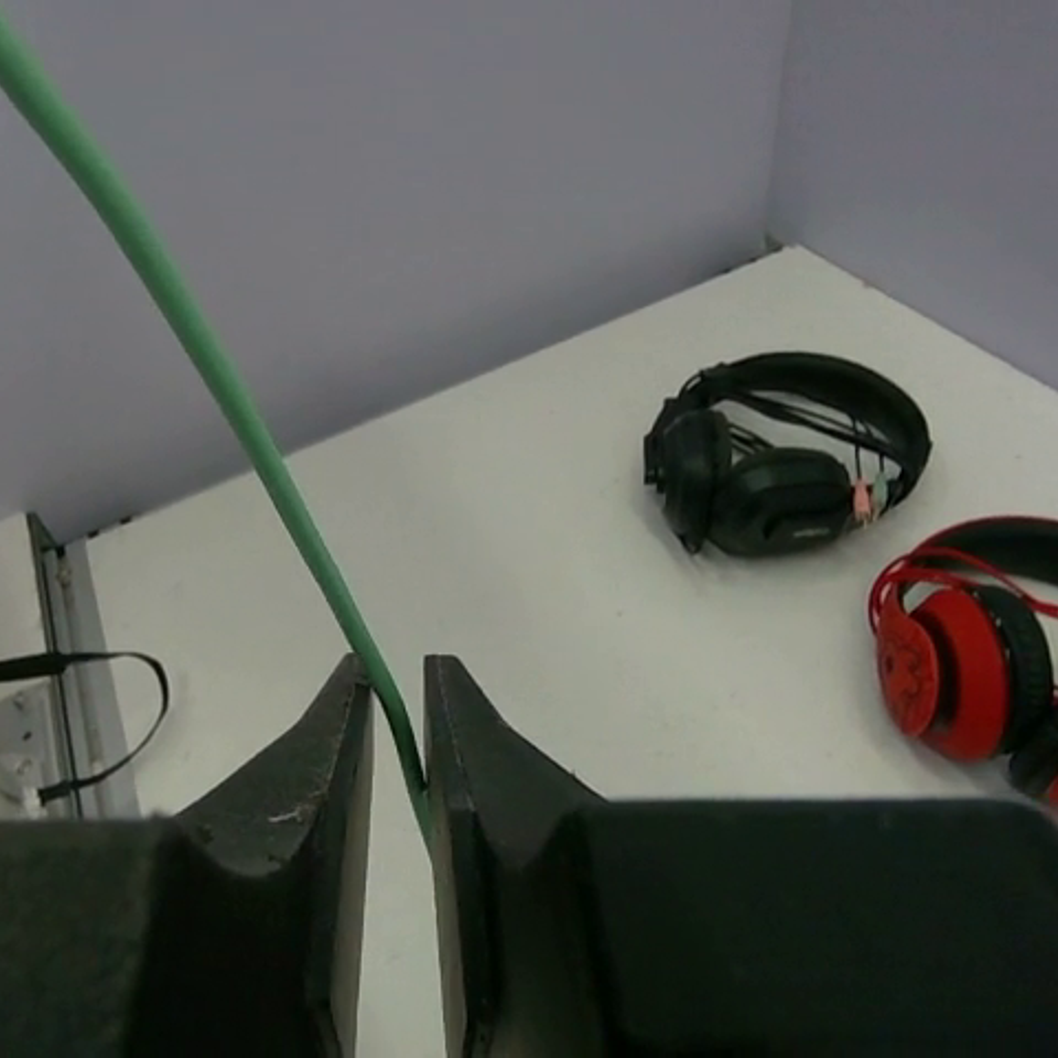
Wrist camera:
Query: Is the ear cup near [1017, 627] closer to the image's left edge than to its right edge? Return JSON.
Result: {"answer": "no"}
Query: After turning the printed photo 180 degrees, which side of the headphones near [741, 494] is the ear cup on, left or right? Return JSON.
Result: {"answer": "left"}
